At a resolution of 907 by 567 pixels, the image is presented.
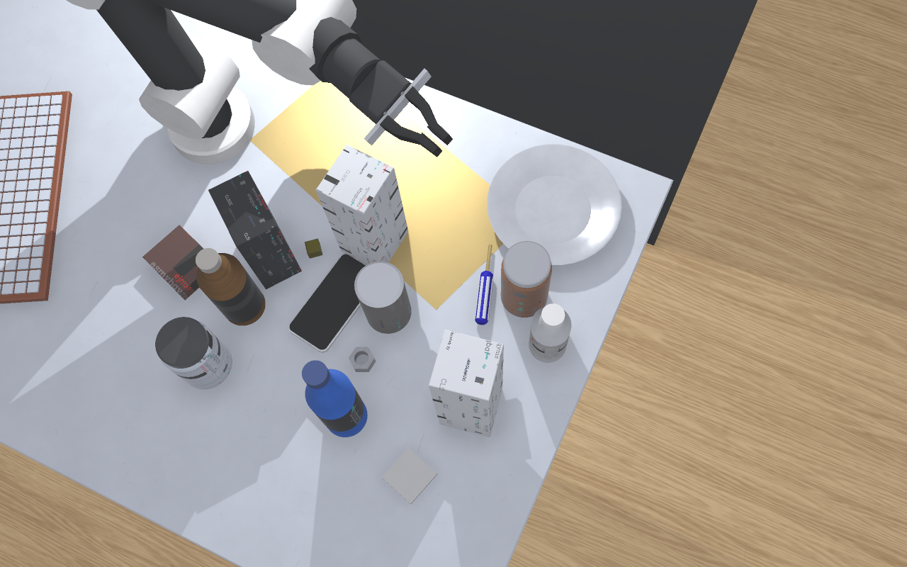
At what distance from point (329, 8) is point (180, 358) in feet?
1.64

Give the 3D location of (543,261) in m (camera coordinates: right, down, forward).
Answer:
(0.119, -0.029, 1.163)

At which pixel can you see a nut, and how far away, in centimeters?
(359, 352), 125.6 centimeters

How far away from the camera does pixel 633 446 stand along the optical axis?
80.60 inches

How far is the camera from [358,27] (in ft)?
6.31

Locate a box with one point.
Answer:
(467, 382)

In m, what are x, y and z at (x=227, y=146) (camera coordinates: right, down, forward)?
(-0.348, -0.211, 1.360)

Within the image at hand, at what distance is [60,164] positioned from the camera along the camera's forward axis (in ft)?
4.55

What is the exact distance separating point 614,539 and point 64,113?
1408 mm

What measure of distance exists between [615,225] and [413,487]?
47.4cm

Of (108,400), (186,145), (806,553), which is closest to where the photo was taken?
(108,400)

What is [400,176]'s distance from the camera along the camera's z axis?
1.37 meters

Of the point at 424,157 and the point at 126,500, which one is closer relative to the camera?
the point at 126,500

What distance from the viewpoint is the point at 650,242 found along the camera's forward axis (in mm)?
2215

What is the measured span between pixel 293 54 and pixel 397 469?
570 mm

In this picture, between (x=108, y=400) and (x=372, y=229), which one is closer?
(x=372, y=229)

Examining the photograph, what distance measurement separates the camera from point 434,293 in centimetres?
129.6

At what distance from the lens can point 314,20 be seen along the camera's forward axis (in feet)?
3.80

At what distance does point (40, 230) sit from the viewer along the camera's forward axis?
1.34 m
